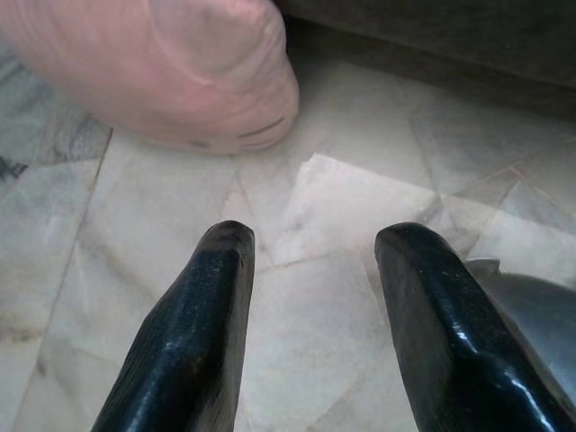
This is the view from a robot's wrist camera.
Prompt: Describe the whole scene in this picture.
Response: Two shiny black gripper fingers reach in from the bottom of the view over a pale stone floor. A soft-looking pink object sits at the upper left, and a dark surface runs along the upper right. Part of a smooth grey object shows at the lower right, behind one of the fingers.

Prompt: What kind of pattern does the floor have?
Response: Marble-like veining with thin seams

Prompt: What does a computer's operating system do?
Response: It manages the computer's hardware and lets other programs run on it.

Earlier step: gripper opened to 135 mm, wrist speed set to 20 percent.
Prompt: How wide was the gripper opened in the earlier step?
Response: It was opened to 135 mm.

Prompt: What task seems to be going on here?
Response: The gripper is open above the floor, perhaps moving to pick something up, but the exact task isn't clear.

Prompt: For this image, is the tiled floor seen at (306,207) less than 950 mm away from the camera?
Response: Yes.

